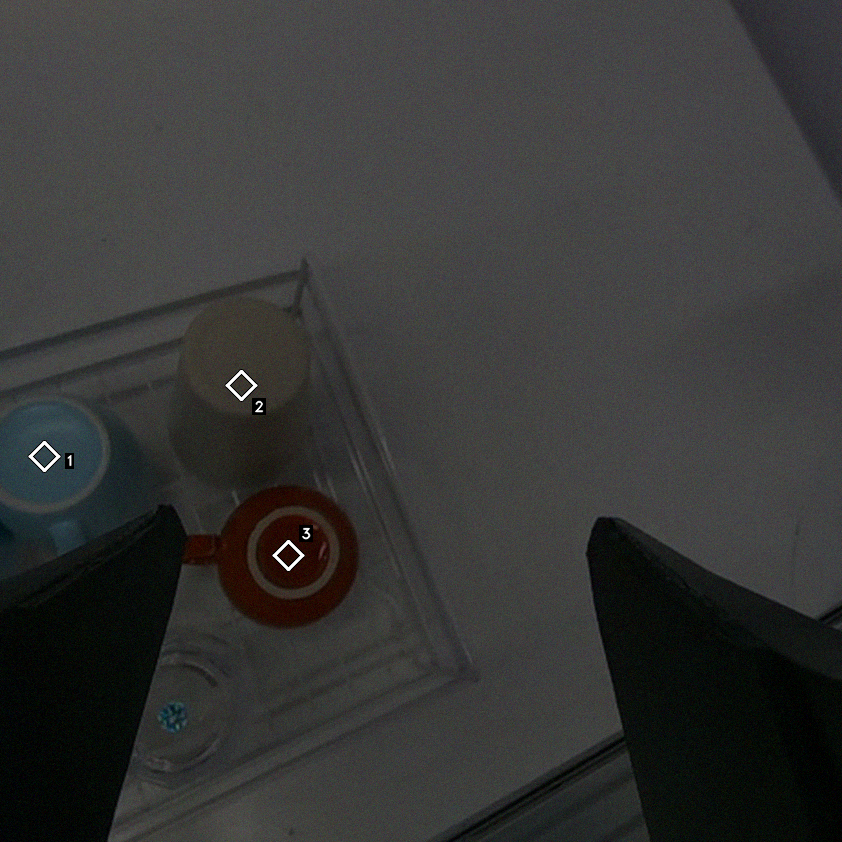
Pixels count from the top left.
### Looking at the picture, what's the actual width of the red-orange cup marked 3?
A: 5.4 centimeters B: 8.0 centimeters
B

